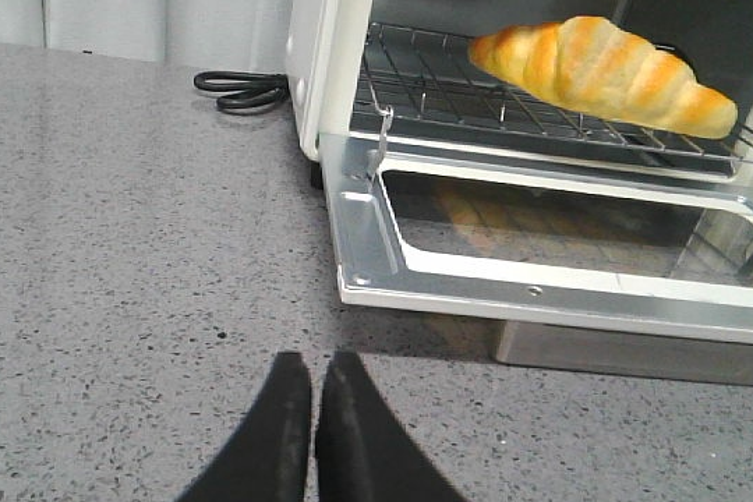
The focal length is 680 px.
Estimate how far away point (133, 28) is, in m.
0.630
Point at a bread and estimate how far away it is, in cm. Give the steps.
Position in the image: (584, 66)
Endpoints: (594, 114), (617, 26)
Apparent span = sqrt((617 - 594)^2 + (114 - 26)^2) = 91 px
Actual span: about 5.3 cm
Distance = focal length * actual span / apparent span = 680 * 5.3 / 91 = 39.6 cm
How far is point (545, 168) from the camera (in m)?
0.416
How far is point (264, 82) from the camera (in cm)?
59.1
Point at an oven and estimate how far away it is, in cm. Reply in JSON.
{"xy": [605, 234], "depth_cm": 43.6}
